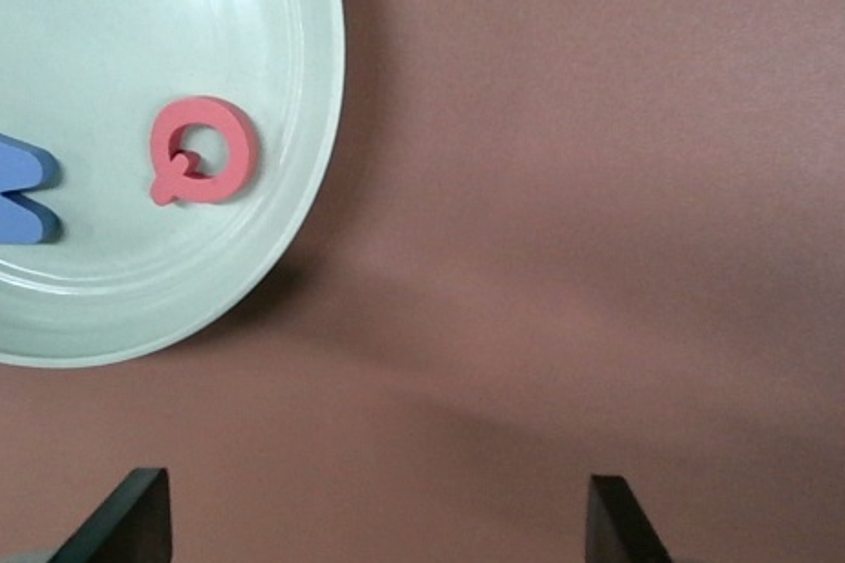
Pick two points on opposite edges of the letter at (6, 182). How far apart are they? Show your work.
Physical size: about 3.5 cm
Endpoints: (6, 136), (6, 244)
Size in pixels = 244 - 136 = 108 px
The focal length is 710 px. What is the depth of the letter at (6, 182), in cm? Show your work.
Distance from the camera = focal length * physical size / size in pixels = 710 * 3.5 / 108 = 23.0 cm
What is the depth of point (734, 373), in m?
0.24
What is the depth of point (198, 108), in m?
0.21
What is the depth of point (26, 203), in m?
0.23
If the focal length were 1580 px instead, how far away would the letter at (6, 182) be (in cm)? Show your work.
Distance from the camera = focal length * physical size / size in pixels = 1580 * 3.5 / 108 = 51.2 cm
